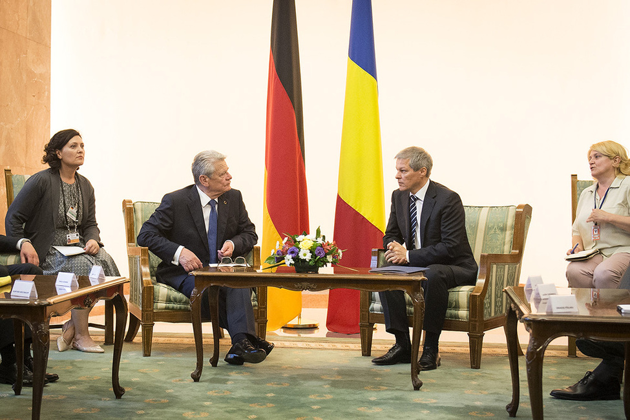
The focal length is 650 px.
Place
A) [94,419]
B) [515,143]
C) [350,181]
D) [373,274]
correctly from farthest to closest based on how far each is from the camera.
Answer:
[515,143] > [350,181] > [373,274] > [94,419]

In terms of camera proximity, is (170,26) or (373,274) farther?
(170,26)

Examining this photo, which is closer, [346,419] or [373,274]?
[346,419]

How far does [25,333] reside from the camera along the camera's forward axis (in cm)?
299

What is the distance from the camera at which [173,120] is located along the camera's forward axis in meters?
6.27

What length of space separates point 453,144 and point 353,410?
12.5ft

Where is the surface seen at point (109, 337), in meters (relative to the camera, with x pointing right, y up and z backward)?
(-1.31, -0.81, -4.11)

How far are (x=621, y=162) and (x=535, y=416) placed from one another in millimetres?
2414

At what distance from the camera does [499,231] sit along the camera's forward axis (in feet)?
13.6

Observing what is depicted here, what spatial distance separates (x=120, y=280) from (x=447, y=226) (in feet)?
6.27

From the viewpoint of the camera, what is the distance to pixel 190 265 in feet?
11.9

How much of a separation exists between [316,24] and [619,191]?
11.3ft

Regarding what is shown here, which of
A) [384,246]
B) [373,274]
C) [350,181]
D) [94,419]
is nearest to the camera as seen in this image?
[94,419]

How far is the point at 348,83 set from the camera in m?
4.89

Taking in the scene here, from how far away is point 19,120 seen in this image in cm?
509

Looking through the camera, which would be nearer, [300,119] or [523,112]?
[300,119]

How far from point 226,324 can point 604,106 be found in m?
4.11

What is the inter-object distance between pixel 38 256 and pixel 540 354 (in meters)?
3.04

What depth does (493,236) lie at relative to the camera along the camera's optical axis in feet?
13.7

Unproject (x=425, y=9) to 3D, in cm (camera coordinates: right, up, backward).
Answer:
(105, 191, -613)

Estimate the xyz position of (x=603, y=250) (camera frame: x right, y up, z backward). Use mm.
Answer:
(1706, -239, -3811)

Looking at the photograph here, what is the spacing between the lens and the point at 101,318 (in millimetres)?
5281

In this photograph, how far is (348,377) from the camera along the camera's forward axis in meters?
3.29
